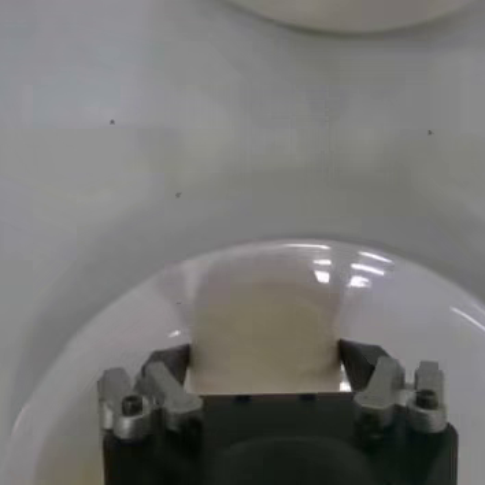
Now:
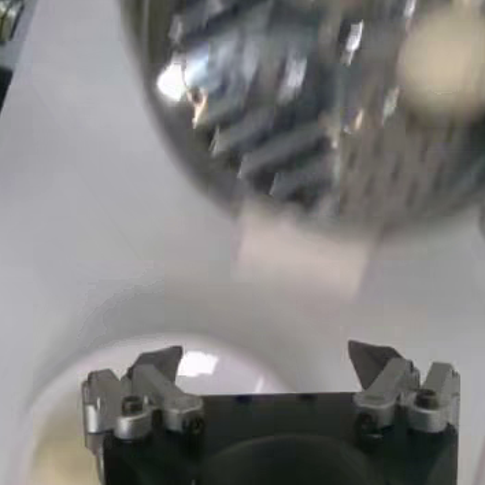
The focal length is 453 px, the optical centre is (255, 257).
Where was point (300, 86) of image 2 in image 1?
out of view
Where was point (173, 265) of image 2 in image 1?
[196, 135]
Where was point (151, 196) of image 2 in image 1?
[130, 37]
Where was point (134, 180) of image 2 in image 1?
[97, 20]
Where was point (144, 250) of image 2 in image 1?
[142, 124]
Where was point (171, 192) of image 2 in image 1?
[162, 21]
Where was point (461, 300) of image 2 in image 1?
out of view
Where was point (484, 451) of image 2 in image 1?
out of view
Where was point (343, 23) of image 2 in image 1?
out of view
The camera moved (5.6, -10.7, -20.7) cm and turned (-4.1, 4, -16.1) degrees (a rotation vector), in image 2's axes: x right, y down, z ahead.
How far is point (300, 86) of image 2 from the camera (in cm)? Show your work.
Same point in image 1: out of view, so can't triangulate
Estimated depth ≈ 32.8 cm
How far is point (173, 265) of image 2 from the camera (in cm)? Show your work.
Same point in image 1: (196, 135)
Lens distortion: small
With the camera's turn undone = (196, 135) rotated by (4.1, -4, 16.1) degrees = (204, 82)
Shift in y = 82 - 265 = -183 px
Pixels from centre = 82 - 257 = -175 px
Depth = (focal length × move down - pixels from centre × move ahead) / shift = (453 × (-10.7) - (-175) × (-20.7)) / (-183) = (-4847.1 - 3622.5) / (-183) = -8469.6 / (-183) = 46.3 cm
